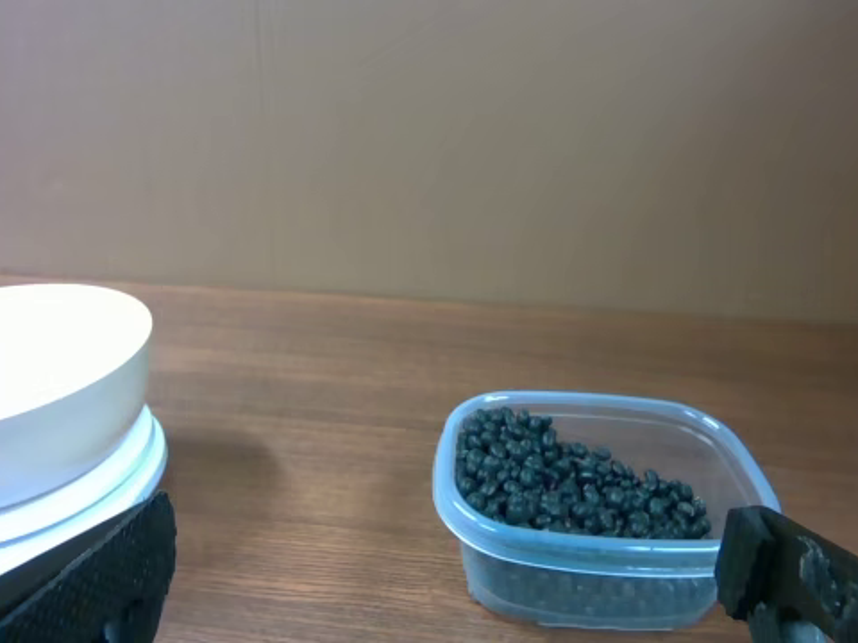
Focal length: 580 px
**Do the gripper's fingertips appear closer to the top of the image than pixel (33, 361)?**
no

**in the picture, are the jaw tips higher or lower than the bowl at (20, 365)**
lower

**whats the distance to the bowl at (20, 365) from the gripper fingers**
39.7 centimetres

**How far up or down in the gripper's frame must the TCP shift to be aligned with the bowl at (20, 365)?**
down: 11.0 centimetres

